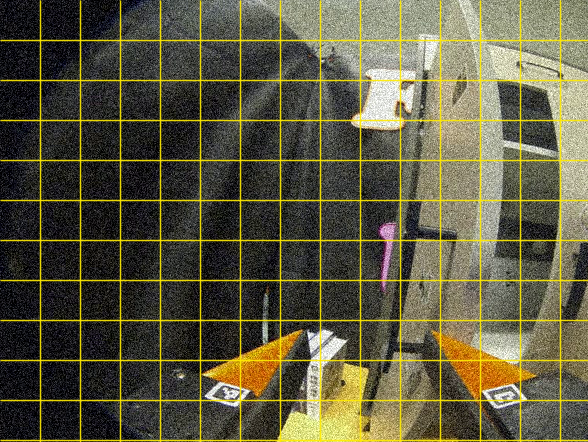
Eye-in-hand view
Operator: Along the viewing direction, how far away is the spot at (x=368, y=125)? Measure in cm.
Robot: 69.6
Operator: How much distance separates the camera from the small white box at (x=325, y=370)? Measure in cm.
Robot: 42.9
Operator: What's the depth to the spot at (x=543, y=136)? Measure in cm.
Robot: 35.5
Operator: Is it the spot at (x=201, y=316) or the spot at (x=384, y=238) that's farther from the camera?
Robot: spot at (x=384, y=238)
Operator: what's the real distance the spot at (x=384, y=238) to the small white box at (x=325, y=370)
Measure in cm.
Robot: 44.1
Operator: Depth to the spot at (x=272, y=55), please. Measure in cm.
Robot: 58.7
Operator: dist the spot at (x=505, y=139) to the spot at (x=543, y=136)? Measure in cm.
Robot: 12.3
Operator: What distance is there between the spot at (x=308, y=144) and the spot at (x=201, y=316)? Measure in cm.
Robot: 64.8
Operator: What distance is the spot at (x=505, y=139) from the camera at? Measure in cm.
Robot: 43.7
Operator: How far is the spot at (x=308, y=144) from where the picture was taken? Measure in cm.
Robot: 77.3
